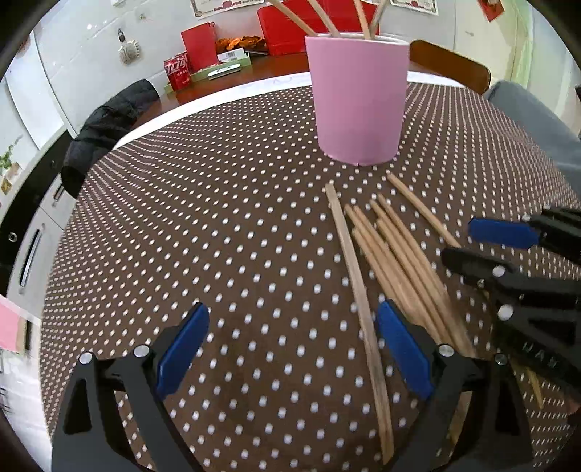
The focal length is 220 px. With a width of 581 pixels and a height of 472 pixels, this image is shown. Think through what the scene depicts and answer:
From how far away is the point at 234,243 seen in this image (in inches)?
5.99

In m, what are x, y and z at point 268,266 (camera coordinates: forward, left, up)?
(0.141, 0.015, -0.015)

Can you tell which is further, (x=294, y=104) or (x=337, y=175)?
(x=294, y=104)

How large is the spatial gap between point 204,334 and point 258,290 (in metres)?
0.042

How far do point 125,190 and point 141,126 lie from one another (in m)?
0.243

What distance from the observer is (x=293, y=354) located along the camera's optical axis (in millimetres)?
110

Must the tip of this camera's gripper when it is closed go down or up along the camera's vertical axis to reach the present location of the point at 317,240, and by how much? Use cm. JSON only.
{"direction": "up", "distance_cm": 3.6}

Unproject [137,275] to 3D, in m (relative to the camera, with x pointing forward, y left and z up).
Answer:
(0.148, 0.125, -0.026)

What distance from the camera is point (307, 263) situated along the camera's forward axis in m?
0.138

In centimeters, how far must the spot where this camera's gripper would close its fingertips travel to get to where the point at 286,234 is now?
4.5

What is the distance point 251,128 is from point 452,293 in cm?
25.8

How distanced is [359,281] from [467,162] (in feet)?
0.605

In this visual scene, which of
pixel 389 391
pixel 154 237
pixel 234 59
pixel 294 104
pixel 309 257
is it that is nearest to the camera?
pixel 389 391

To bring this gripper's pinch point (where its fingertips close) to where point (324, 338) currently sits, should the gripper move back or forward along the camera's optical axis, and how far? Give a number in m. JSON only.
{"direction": "back", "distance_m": 0.018}

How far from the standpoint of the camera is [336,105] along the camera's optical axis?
0.142 meters

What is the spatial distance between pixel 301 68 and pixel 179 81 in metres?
0.352

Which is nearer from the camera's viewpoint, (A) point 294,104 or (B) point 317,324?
(B) point 317,324

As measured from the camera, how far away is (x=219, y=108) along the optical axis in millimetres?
299

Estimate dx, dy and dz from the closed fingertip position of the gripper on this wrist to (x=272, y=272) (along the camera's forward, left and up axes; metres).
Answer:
(0.007, 0.012, 0.017)

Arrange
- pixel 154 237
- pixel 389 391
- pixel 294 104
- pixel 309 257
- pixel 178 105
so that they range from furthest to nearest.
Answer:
1. pixel 178 105
2. pixel 294 104
3. pixel 154 237
4. pixel 309 257
5. pixel 389 391

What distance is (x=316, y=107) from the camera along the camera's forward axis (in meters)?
0.162

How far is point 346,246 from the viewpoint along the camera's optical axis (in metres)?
0.135

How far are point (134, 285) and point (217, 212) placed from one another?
0.304ft

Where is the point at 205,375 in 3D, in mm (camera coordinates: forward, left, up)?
(106, 50, -77)

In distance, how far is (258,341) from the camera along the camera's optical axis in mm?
115

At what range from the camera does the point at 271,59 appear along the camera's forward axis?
1.716ft

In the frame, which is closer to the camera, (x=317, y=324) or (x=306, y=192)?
(x=317, y=324)
